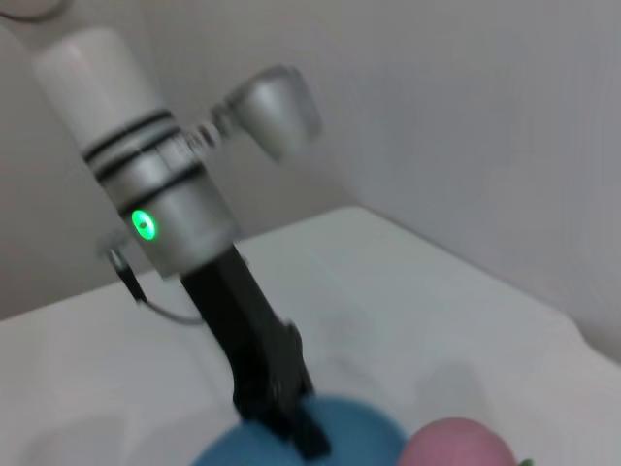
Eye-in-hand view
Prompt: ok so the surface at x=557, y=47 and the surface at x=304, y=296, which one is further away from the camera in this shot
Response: surface at x=304, y=296

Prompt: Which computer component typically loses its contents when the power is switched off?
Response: Random-access memory (RAM)

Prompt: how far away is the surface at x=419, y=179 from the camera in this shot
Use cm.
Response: 71.0

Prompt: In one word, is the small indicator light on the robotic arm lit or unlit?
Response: Lit

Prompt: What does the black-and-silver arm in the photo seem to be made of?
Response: It seems to be made of metal and plastic.

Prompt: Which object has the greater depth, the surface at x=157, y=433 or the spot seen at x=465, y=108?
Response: spot seen at x=465, y=108

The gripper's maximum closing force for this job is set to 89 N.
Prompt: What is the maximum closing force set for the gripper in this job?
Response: The maximum closing force is set to 89 N.

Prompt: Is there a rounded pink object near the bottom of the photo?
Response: Yes, there is.

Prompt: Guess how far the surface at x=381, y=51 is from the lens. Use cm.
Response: 68.3

